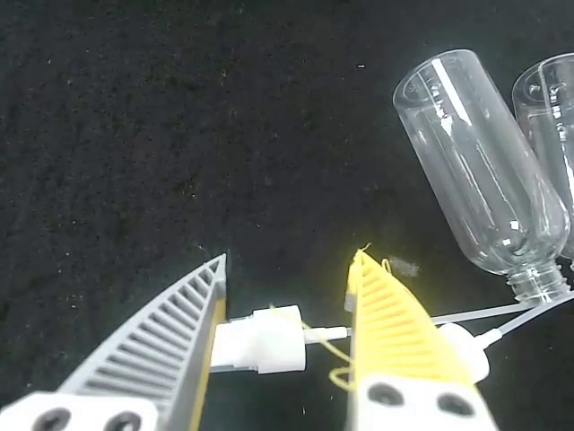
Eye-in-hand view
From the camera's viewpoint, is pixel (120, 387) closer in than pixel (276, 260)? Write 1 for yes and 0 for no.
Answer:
1
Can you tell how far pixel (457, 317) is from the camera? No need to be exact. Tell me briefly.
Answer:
The photo places pixel (457, 317) at a depth of 171 millimetres.
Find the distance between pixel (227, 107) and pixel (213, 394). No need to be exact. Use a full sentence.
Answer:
Measured in 3D, the distance from pixel (227, 107) to pixel (213, 394) is 126 millimetres.
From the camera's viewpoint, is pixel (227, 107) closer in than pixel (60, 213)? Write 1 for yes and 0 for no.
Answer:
0
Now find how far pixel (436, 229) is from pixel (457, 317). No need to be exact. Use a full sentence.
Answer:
The actual distance between pixel (457, 317) and pixel (436, 229) is close to 39 millimetres.
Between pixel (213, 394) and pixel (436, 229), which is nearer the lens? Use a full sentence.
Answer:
The nearer to the camera, of pixel (436, 229) and pixel (213, 394), is pixel (213, 394).
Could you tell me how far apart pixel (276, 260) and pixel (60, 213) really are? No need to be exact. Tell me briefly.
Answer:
Straight-line distance, pixel (276, 260) to pixel (60, 213): 91 millimetres.
